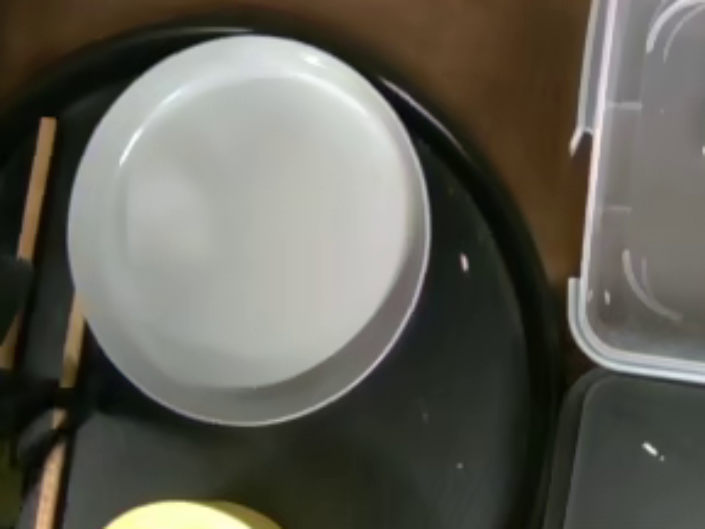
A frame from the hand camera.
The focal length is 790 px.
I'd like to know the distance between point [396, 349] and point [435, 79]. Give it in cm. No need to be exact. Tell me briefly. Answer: It comes to 13 cm.
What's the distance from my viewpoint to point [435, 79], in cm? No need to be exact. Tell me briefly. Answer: 39 cm, roughly.
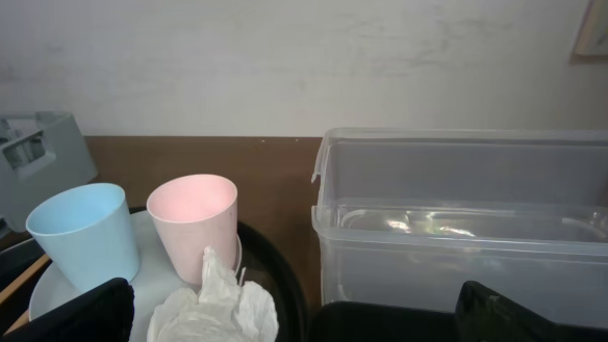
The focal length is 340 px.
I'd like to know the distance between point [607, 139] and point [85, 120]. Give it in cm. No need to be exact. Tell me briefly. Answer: It comes to 82 cm.
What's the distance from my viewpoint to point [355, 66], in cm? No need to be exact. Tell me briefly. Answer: 57 cm, roughly.
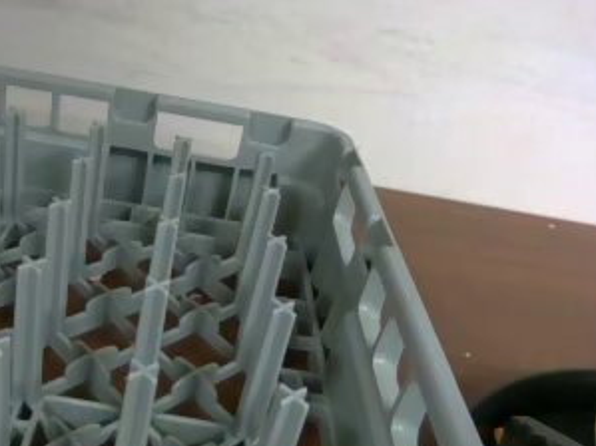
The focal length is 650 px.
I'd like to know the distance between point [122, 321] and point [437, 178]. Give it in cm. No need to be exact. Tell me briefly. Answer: It comes to 39 cm.
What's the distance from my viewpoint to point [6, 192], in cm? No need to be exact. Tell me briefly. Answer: 41 cm, roughly.
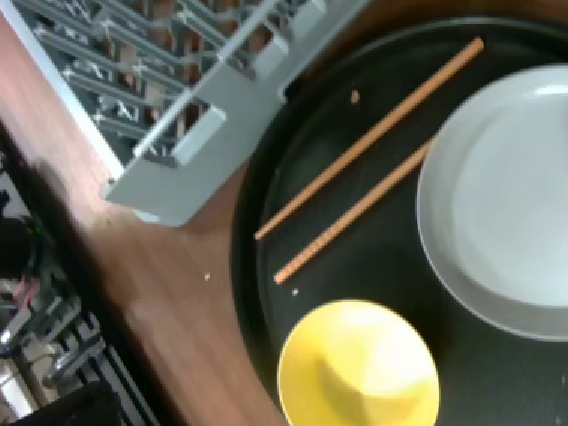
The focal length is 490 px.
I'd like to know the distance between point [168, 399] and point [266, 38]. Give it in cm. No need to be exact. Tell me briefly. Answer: It comes to 34 cm.
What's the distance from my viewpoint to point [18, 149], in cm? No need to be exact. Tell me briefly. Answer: 59 cm, roughly.
